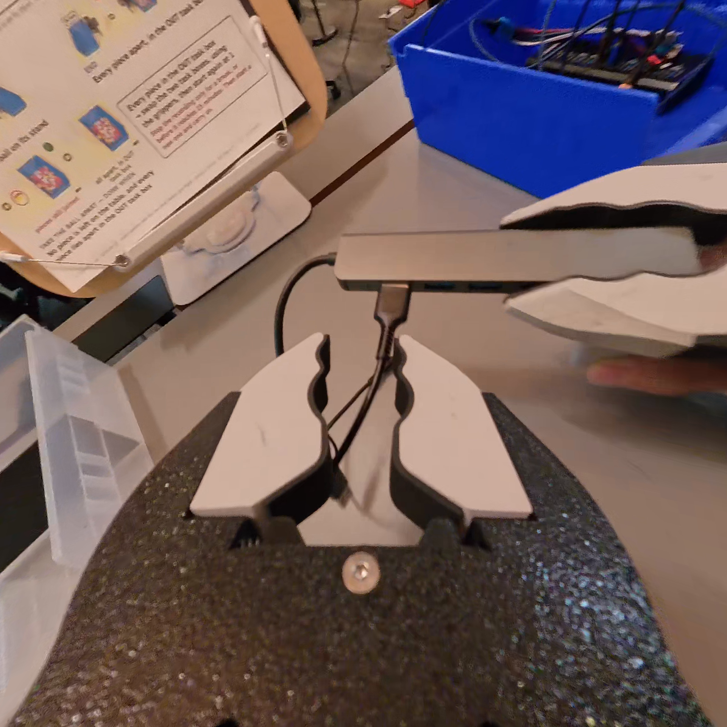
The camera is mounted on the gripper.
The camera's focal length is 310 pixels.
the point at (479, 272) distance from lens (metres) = 0.124
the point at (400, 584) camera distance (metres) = 0.048
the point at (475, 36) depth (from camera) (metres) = 0.350
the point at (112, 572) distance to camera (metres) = 0.052
